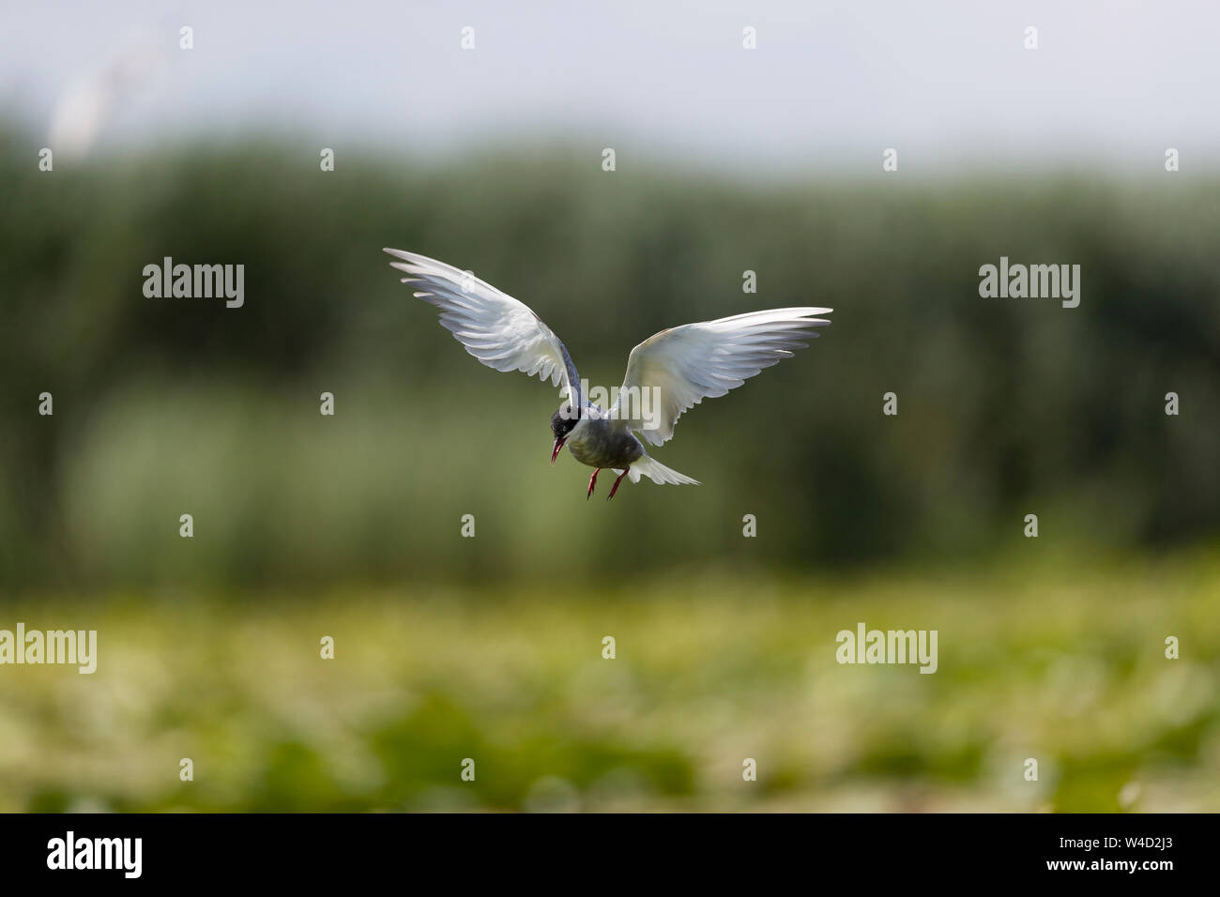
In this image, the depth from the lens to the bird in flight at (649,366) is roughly 2.31 meters.
